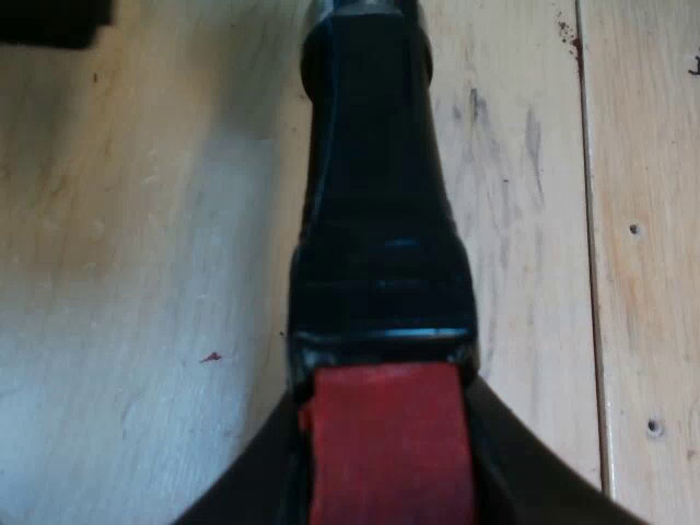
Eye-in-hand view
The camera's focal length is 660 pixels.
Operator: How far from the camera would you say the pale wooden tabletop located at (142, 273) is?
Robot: 19.9 cm
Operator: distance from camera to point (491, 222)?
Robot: 23.0 cm
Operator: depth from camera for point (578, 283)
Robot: 22.8 cm
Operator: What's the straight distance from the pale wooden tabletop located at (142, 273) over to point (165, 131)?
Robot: 5.1 cm
